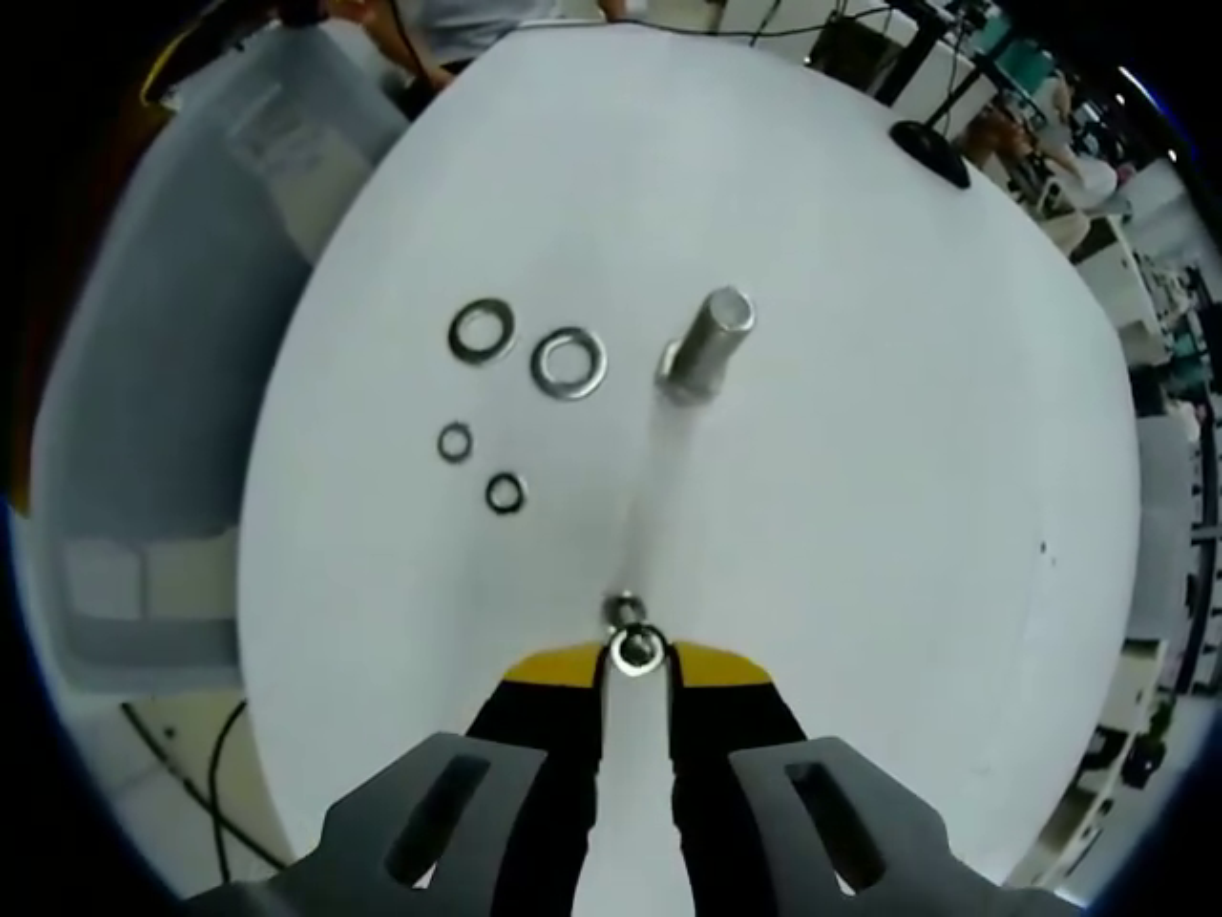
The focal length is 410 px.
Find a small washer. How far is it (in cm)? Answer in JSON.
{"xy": [583, 339], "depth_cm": 18.4}
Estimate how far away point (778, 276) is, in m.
0.198
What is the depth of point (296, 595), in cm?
15.9
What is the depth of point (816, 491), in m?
0.185
